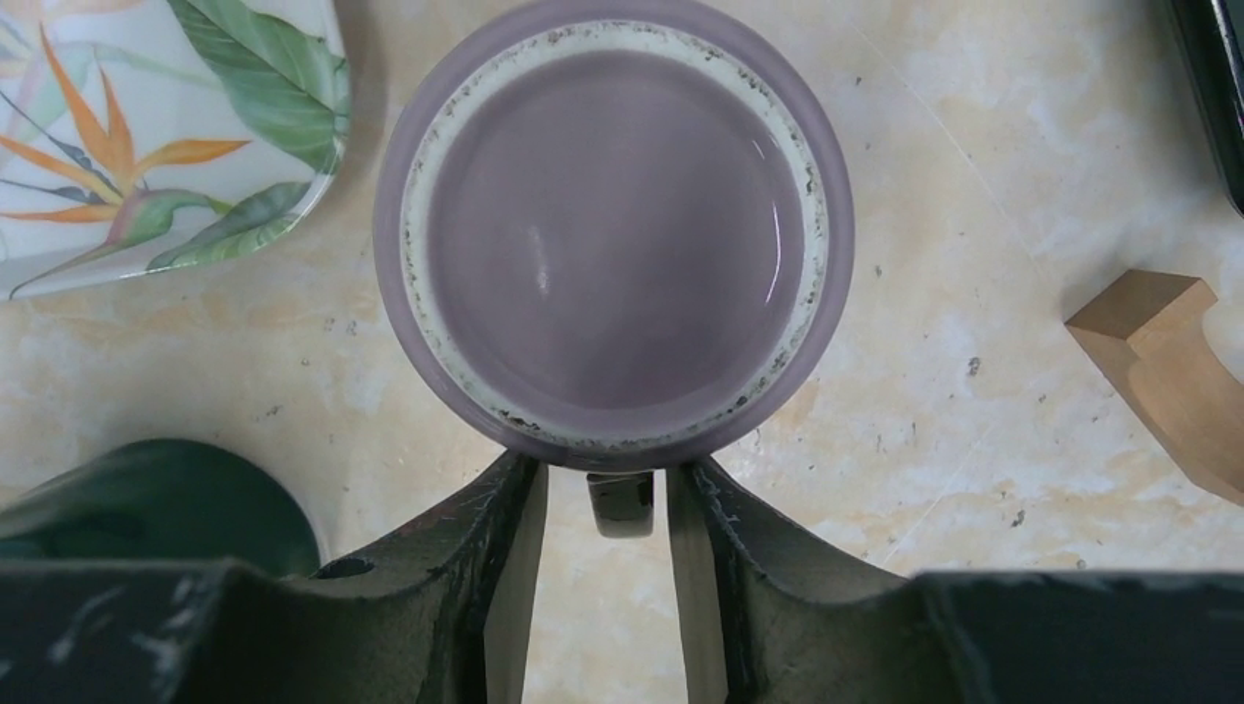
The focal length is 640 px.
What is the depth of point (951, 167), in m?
0.183
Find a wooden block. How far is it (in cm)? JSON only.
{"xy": [1166, 368], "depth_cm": 18.1}
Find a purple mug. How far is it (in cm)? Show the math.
Pixel: (616, 236)
Edges: (374, 239), (853, 239)
Span in pixels = 853 - 374 = 479 px
Real span ≈ 7.7 cm
Depth = focal length * real span / span in pixels = 640 * 7.7 / 479 = 10.3 cm
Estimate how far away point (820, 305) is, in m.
0.103
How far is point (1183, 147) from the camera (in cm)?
18.2
